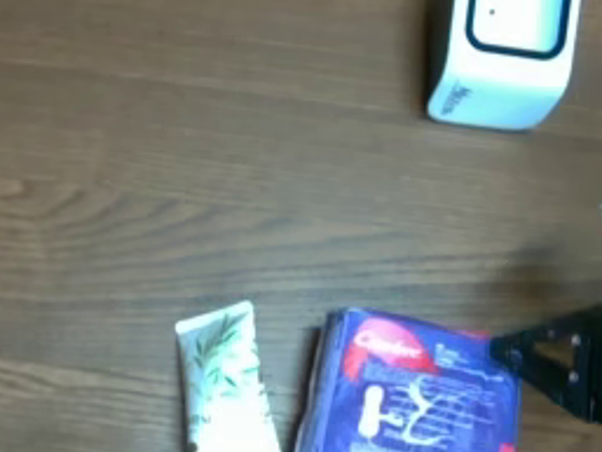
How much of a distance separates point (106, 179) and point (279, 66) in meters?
0.154

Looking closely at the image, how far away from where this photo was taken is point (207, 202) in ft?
1.736

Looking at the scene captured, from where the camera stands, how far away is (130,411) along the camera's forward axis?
473mm

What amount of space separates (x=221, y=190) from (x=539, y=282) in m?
0.240

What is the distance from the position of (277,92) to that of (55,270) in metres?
0.205

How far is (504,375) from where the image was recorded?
469 mm

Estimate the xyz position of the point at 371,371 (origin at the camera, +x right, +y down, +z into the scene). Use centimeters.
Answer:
(4.2, 8.8, 45.4)

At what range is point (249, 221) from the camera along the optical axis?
53.1 cm

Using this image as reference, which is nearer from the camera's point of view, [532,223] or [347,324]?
[347,324]

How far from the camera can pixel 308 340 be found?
51.1 cm

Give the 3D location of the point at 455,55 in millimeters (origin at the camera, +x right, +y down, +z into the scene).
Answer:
(103, -113, 530)

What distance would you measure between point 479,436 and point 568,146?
0.848 feet

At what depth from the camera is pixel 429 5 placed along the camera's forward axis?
617 millimetres

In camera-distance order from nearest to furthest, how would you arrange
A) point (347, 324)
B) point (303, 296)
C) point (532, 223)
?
1. point (347, 324)
2. point (303, 296)
3. point (532, 223)

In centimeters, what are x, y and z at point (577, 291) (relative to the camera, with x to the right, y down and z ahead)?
(20.1, 4.9, 56.3)

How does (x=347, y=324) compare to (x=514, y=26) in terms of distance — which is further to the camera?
(x=514, y=26)

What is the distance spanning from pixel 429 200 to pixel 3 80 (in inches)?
12.29

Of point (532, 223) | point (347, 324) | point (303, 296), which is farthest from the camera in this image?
point (532, 223)

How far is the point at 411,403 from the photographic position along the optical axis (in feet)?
1.477

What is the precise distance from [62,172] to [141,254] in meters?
0.079

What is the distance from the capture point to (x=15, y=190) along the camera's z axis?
0.504 metres

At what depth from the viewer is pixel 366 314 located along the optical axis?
46.9 cm
